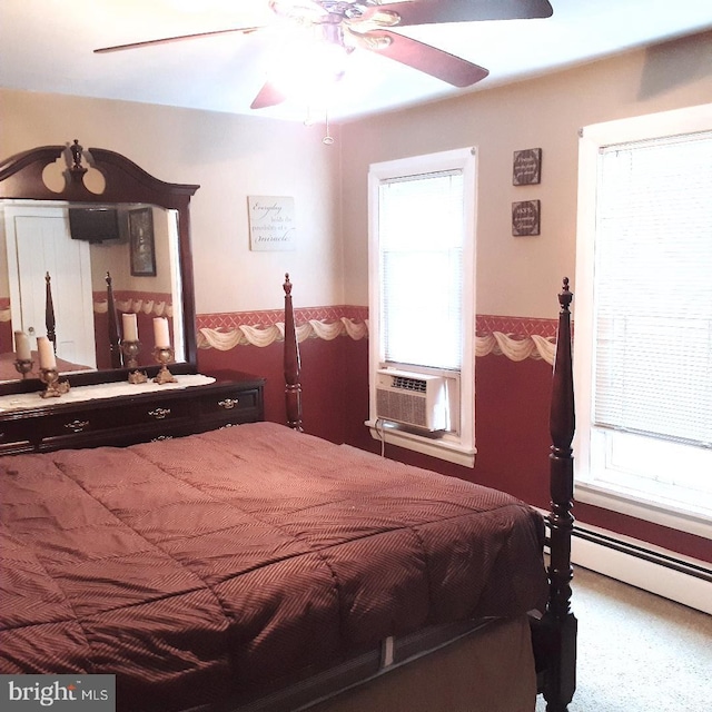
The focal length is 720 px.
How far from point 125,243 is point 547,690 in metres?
2.88

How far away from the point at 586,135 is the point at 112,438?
2.64 metres

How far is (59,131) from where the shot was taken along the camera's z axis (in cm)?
362

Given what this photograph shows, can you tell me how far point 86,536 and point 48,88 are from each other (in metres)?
2.45

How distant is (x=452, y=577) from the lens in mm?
2000

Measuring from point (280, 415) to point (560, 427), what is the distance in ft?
8.21

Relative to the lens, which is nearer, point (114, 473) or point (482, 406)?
point (114, 473)

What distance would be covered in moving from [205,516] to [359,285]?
2.75 metres

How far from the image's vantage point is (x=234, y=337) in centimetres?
432

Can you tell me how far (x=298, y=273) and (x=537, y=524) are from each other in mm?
2697

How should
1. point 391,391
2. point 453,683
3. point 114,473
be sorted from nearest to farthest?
point 453,683, point 114,473, point 391,391

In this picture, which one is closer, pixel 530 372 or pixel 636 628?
pixel 636 628

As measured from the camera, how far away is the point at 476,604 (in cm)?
206

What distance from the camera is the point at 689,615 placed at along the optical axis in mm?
3004

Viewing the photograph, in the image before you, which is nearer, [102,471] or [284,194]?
[102,471]

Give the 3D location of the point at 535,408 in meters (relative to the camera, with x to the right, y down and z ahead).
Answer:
(0.92, 0.27, 3.67)

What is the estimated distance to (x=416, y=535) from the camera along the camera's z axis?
2012 mm

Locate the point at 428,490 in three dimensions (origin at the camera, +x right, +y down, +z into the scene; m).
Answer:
(0.24, 0.44, 2.33)

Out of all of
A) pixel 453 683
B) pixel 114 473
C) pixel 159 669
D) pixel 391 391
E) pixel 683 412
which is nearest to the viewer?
pixel 159 669

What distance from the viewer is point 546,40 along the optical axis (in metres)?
2.89

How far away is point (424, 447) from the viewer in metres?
4.29

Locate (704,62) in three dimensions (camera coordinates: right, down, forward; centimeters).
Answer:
(138, -116, 284)

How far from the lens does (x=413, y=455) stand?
442cm
